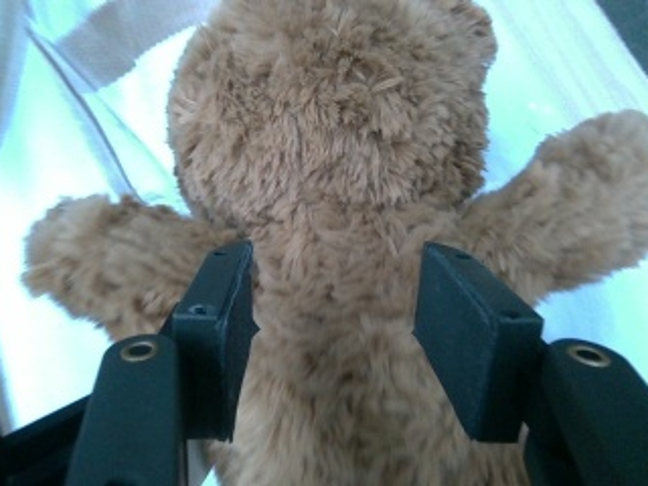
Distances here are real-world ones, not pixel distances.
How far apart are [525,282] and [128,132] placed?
30.4 cm

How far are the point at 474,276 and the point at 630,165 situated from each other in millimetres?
91

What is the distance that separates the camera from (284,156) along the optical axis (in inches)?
5.44

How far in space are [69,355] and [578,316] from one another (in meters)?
0.340

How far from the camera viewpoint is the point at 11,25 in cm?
35.4

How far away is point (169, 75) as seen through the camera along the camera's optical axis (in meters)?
0.343

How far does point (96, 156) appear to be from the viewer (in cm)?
32.8

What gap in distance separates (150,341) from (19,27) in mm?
418

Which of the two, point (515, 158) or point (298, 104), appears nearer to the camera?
point (298, 104)

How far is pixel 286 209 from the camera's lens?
0.140 metres

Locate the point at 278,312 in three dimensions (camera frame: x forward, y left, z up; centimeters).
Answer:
(13.4, 1.4, -2.1)

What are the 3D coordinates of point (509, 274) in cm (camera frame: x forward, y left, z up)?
(14.0, -5.7, -1.0)

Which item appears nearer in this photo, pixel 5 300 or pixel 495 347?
pixel 495 347

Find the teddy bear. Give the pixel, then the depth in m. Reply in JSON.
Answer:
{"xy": [331, 203], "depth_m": 0.140}

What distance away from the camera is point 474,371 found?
7.7cm

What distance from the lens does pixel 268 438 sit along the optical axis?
0.128 meters

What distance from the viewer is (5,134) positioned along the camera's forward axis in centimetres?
33.2

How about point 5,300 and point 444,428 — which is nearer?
point 444,428
